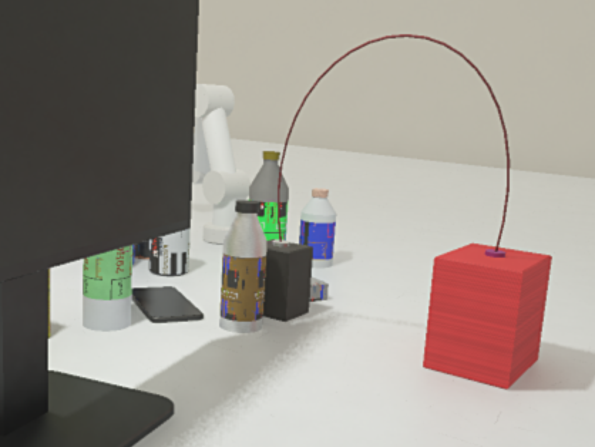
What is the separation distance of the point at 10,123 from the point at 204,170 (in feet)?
3.890

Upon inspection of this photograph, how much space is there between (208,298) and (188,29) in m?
0.434

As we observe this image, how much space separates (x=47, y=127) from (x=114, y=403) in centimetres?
25.6

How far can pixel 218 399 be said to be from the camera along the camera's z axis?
0.702 meters

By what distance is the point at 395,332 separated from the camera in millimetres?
958

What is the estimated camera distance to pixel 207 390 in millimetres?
721

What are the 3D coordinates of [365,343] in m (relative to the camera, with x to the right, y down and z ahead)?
(0.085, 0.150, 0.903)

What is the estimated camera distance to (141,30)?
67.8 cm

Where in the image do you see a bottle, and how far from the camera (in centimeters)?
(319, 228), 129.6 centimeters

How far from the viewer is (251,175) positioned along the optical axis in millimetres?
2859

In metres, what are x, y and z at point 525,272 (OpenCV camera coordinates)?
(0.240, 0.052, 0.769)

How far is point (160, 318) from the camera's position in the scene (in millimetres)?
924

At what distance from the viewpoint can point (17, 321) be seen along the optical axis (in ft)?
1.885

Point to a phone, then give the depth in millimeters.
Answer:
[165, 305], 979 millimeters

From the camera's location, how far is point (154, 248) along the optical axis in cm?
116.6
